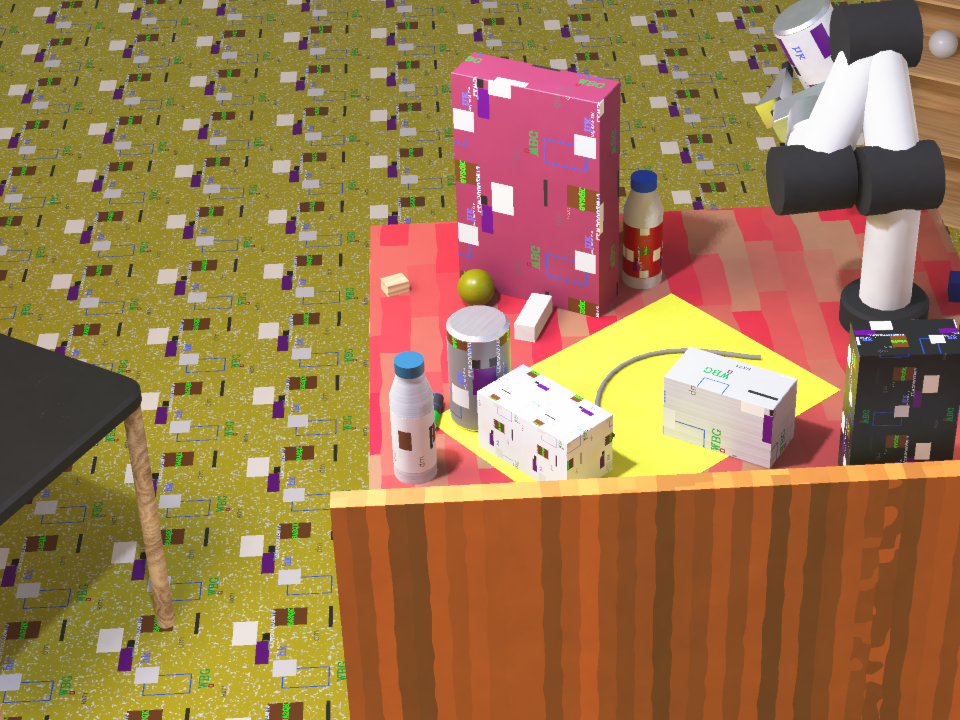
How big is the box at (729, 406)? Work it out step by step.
Real size ≈ 13.8 cm
Edges: (664, 387), (793, 426)
Apparent size = √((793 - 664)² + (426 - 387)²) = 135 px
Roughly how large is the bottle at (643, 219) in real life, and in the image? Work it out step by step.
Real size ≈ 14.3 cm
Edges: (643, 170), (643, 288)
Apparent size = 288 - 170 = 118 px
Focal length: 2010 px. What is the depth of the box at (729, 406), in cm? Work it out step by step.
Distance = focal length × real size / apparent size = 2010 × 13.8 / 135 = 205.5 cm
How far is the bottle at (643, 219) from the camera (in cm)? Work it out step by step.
Distance = focal length × real size / apparent size = 2010 × 14.3 / 118 = 243.6 cm
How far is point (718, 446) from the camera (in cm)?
207.4
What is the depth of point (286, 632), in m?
3.17
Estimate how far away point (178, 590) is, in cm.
326.2
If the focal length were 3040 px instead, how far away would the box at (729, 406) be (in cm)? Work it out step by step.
Distance = focal length × real size / apparent size = 3040 × 13.8 / 135 = 310.8 cm
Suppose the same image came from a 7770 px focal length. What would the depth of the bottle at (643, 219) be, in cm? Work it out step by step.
Distance = focal length × real size / apparent size = 7770 × 14.3 / 118 = 941.6 cm
